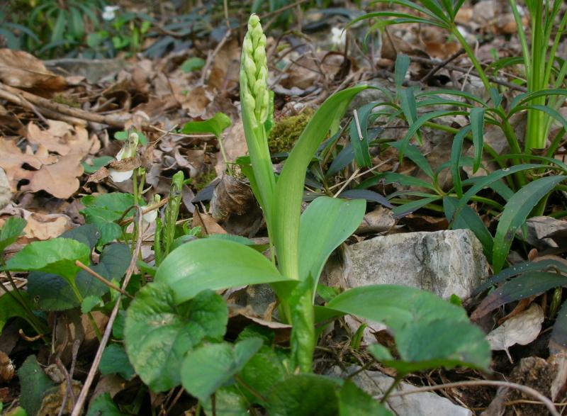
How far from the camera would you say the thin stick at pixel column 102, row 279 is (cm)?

42.0 centimeters

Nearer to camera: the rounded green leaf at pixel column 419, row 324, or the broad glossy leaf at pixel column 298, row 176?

The rounded green leaf

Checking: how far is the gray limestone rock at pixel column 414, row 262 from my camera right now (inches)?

20.1 inches

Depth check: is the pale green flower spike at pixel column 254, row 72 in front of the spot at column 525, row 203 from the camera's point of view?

Yes

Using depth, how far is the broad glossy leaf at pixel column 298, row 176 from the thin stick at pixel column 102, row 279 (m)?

0.118 meters

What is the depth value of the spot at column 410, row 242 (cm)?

51.6 centimeters

